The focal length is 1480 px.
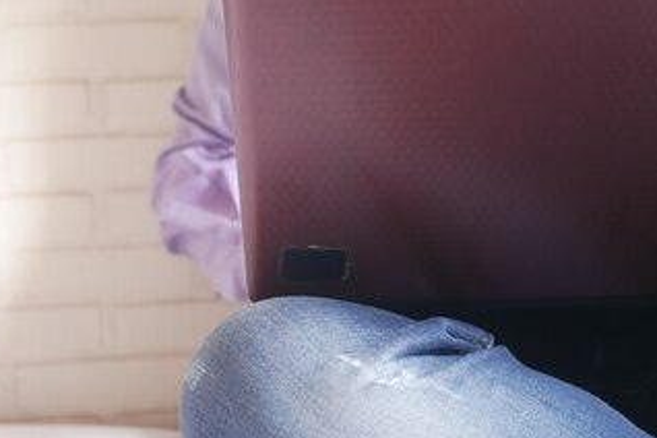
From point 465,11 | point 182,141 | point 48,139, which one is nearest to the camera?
point 465,11

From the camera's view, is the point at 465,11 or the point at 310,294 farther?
the point at 310,294

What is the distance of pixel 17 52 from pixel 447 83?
2.82 ft

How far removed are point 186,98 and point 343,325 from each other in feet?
1.70

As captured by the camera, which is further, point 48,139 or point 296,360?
point 48,139

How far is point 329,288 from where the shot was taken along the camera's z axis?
3.15ft

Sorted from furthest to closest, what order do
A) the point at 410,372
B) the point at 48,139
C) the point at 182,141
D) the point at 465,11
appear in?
the point at 48,139
the point at 182,141
the point at 410,372
the point at 465,11

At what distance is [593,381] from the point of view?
3.63 feet

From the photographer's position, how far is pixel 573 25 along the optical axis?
2.59ft

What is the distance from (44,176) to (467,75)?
0.88 metres

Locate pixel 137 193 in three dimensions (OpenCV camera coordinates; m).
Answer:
(-0.21, -0.03, 1.61)

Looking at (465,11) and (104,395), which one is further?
(104,395)

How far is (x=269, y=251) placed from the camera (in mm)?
919

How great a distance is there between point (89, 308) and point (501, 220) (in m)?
0.84

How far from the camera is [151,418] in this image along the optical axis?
5.50 feet

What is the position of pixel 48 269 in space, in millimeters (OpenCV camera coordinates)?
(-306, 55, 1623)

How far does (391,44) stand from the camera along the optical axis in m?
0.80

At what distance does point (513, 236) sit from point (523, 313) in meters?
0.19

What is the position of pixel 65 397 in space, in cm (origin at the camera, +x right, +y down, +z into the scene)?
(-29, 20, 165)

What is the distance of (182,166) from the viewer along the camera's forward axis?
4.27 ft

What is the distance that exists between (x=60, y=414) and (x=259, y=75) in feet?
3.07

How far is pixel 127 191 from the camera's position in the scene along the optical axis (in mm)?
1613

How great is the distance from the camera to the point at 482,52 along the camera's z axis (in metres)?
0.80
